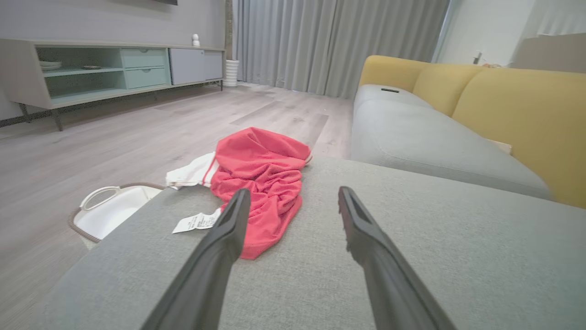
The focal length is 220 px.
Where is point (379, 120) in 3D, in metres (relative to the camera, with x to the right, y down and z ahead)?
(0.394, -0.249, 1.019)

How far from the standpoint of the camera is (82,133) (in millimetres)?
1359

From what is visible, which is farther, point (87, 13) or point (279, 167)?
point (87, 13)

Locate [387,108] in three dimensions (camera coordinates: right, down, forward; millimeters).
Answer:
(518, -367, 1221)

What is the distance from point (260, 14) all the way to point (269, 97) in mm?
1598

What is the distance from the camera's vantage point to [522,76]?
97.9 centimetres

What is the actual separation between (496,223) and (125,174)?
4.284 ft

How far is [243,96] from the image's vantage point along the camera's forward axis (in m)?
2.888

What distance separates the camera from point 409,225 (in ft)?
1.037

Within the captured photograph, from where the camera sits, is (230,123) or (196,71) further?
(196,71)

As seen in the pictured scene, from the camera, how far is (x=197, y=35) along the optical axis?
2762 mm

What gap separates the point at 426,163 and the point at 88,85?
2232 mm

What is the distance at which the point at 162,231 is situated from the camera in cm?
27.7

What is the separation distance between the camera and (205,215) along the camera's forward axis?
0.293 meters

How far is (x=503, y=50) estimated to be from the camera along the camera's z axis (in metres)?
1.566

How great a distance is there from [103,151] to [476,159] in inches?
66.85

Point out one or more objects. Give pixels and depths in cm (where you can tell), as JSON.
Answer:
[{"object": "cushion", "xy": [411, 256]}, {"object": "garment", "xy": [261, 183], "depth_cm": 33.4}]
